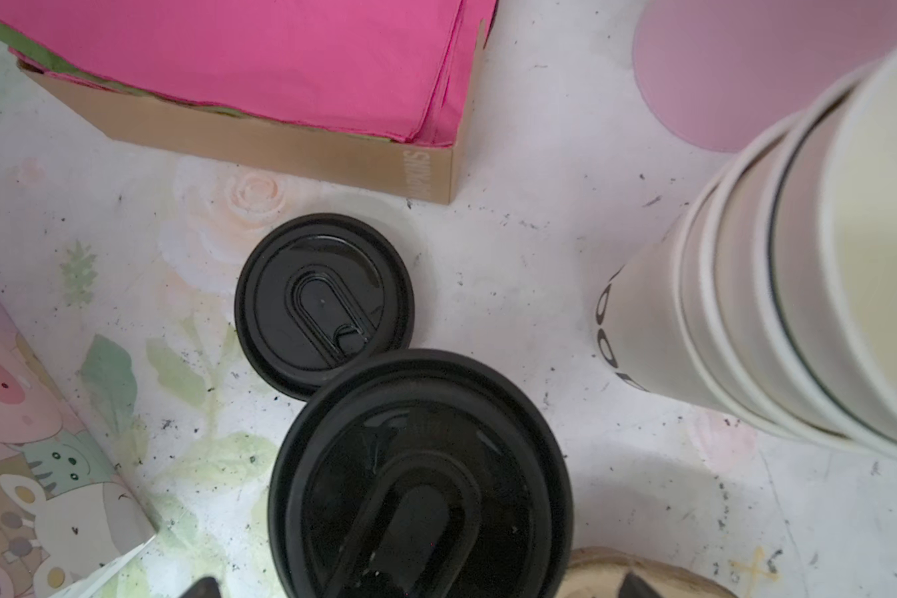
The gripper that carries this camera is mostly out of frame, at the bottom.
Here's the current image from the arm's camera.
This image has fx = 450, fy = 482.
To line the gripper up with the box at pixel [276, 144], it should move 74 millimetres to the left and 69 millimetres up.
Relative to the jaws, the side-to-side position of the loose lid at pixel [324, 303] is 47 millimetres to the left.
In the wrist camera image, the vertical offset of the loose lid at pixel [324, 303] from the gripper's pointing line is 7 millimetres up.
